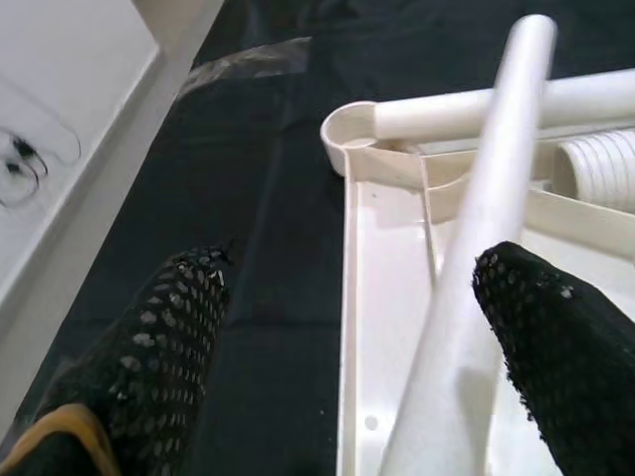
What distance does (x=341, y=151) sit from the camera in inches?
11.83

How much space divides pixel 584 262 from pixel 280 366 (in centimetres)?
18.7

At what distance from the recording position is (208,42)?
56.7cm

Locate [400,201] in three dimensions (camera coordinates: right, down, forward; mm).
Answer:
(59, -26, 287)

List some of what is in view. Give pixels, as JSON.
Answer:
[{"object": "leg", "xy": [466, 259]}]

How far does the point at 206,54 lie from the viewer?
545mm

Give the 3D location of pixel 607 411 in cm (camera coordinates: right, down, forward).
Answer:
(4.3, 2.6, 6.0)

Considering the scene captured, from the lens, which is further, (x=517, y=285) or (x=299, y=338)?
(x=299, y=338)

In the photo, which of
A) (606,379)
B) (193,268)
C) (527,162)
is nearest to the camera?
(606,379)

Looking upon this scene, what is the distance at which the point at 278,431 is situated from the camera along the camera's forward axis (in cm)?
23.4

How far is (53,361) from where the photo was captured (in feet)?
1.02

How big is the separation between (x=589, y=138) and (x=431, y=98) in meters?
0.10

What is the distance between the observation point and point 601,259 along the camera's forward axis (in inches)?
8.78

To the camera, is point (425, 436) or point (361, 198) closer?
point (425, 436)

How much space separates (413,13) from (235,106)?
233 mm

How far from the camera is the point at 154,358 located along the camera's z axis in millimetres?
64

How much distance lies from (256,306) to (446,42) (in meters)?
0.33

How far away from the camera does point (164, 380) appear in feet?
0.21
